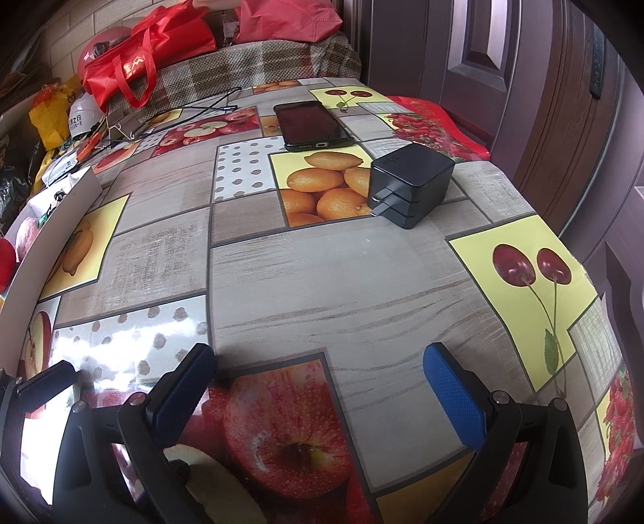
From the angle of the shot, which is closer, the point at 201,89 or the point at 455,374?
the point at 455,374

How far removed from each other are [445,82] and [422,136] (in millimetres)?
458

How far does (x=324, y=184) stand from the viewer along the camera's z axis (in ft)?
0.641

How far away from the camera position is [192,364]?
0.086m

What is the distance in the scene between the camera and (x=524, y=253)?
14.3cm

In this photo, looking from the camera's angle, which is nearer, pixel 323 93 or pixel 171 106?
pixel 323 93

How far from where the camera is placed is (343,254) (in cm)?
15.1

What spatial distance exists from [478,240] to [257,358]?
0.544ft

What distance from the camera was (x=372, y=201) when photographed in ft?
0.558

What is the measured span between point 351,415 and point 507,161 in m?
0.558

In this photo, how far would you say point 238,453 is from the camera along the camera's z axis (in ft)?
0.274

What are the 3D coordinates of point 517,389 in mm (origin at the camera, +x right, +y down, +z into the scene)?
(108, 63, 91)

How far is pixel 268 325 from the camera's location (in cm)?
12.3

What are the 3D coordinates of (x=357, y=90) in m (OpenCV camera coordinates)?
(0.074, -0.351, 0.377)

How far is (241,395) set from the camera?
0.330ft

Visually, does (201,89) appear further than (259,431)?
Yes

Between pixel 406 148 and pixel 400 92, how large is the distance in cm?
62.5

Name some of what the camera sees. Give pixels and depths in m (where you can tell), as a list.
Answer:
- black phone (314, 125): 0.260 m
- pink ball (28, 234)
- red bag (148, 48)
- black charger block (410, 186): 0.138 m
- white box (60, 209)
- thin cable (201, 109)
